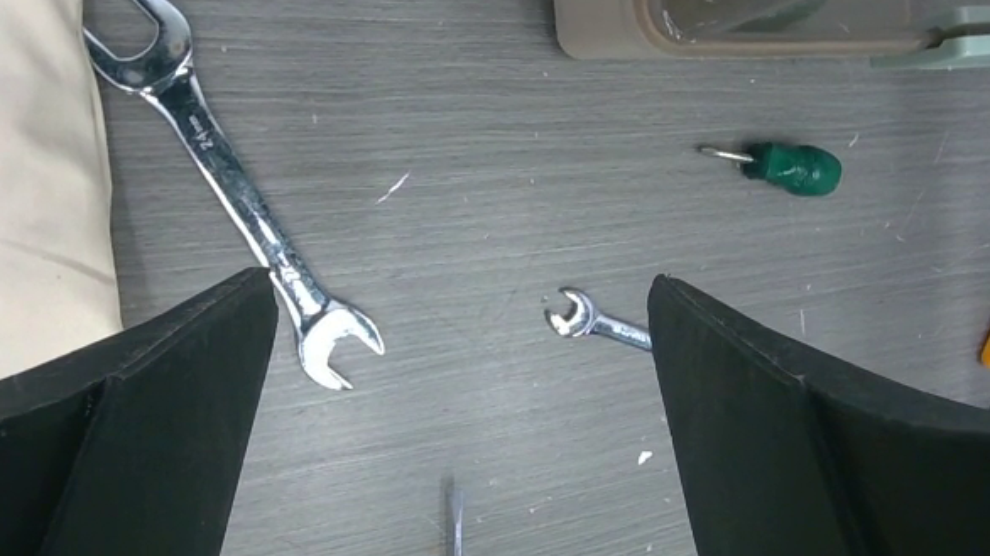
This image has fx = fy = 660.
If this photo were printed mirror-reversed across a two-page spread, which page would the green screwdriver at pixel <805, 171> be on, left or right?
left
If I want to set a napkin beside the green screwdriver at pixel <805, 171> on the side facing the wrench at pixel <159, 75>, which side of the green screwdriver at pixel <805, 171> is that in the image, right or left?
left
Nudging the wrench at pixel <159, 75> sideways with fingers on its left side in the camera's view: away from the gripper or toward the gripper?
toward the gripper
